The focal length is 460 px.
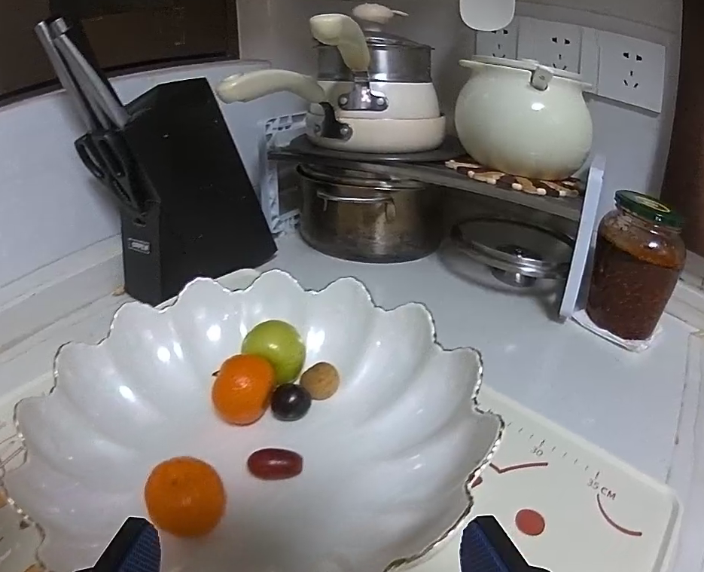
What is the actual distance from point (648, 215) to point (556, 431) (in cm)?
24.1

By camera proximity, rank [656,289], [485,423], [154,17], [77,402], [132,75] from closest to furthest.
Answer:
[485,423] → [77,402] → [656,289] → [132,75] → [154,17]

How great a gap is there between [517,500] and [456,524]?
124 mm

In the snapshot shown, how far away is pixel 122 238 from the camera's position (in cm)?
47.3

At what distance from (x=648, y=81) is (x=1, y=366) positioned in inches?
31.52

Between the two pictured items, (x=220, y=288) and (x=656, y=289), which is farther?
(x=656, y=289)

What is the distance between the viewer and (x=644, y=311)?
0.422 metres

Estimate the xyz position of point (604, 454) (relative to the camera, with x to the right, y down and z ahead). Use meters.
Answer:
(0.194, 0.115, 0.298)

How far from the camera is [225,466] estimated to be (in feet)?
0.892

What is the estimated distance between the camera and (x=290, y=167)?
61.3cm

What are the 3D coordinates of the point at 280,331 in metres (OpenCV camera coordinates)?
(-0.051, 0.032, 0.330)

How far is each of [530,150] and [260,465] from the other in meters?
0.405

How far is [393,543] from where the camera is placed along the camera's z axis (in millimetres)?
208

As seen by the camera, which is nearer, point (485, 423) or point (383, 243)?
point (485, 423)

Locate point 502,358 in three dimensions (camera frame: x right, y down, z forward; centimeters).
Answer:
(13.9, 6.1, 40.9)

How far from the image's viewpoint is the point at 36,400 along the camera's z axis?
23.8 centimetres

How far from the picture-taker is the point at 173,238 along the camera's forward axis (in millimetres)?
441

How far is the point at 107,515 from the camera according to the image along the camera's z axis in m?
0.219

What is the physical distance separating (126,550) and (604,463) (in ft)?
1.070

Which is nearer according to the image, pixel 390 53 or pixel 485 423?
pixel 485 423

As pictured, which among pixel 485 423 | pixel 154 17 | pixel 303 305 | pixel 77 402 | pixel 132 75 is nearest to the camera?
pixel 485 423

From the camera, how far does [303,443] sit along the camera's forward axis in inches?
11.53

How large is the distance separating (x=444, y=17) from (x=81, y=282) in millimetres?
597
